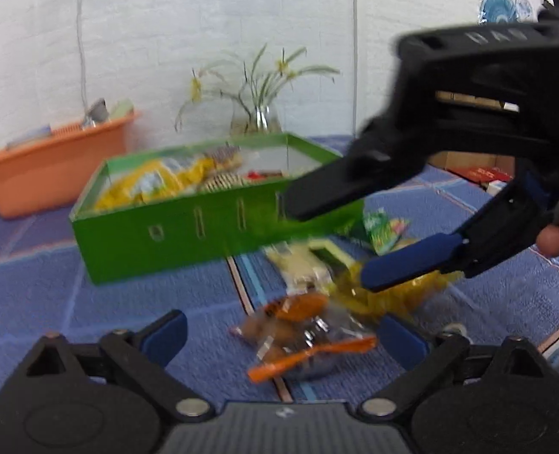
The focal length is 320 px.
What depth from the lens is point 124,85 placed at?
585 mm

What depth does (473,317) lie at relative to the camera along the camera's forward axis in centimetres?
20.0

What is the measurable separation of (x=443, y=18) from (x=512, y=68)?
98.5 centimetres

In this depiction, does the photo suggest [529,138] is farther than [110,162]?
No

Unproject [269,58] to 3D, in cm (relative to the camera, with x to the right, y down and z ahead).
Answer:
(-2.5, -38.9, 65.9)

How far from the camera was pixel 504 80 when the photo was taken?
6.5 centimetres

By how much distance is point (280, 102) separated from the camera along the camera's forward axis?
715 mm

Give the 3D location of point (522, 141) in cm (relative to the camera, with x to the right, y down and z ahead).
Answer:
(8.3, -3.0, 8.3)

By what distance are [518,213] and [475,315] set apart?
117 millimetres

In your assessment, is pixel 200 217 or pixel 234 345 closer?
pixel 234 345

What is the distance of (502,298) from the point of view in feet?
0.71

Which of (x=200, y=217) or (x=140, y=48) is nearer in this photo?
(x=200, y=217)

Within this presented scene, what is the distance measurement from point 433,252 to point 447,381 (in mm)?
88

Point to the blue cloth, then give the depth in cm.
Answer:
[22,295], 23.1 cm

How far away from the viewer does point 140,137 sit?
647 millimetres

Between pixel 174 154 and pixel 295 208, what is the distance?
1.154 feet

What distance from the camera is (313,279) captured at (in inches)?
9.14

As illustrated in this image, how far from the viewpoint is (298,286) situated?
0.23m
